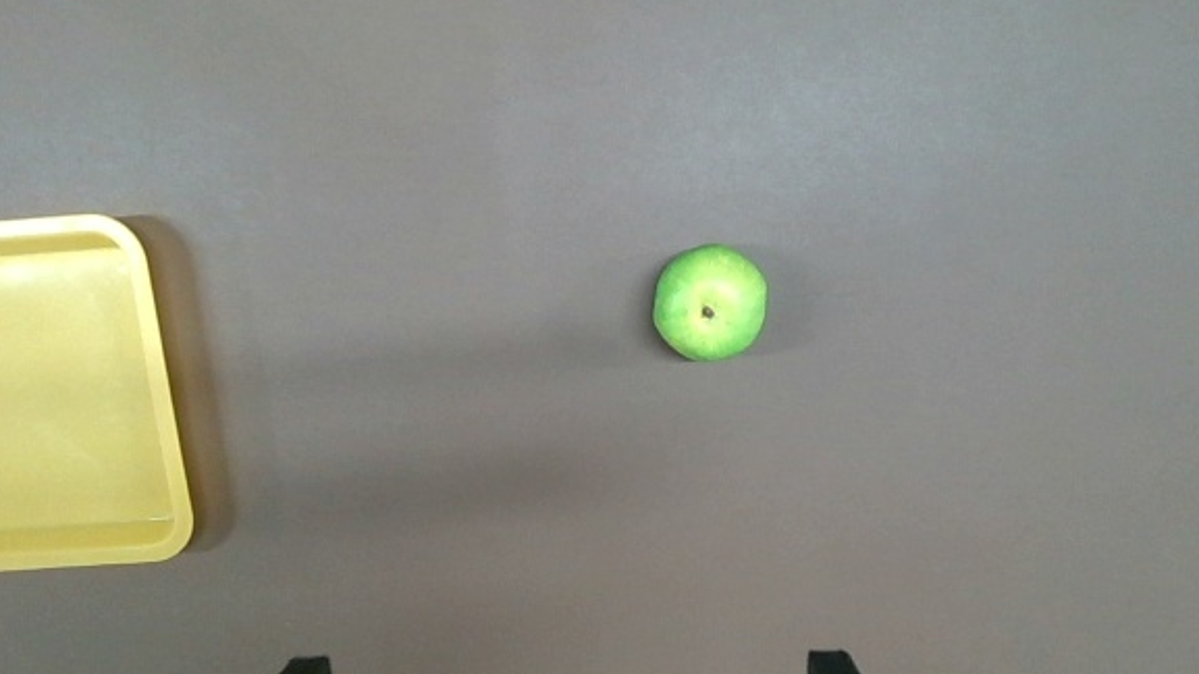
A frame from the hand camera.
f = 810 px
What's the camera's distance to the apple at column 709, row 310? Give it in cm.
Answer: Estimated at 53.2cm.
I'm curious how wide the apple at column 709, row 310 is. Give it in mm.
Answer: The apple at column 709, row 310: about 74mm.
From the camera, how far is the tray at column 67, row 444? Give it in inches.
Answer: Roughly 24.6in from the viewpoint.
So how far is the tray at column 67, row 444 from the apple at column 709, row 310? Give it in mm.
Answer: Roughly 511mm.
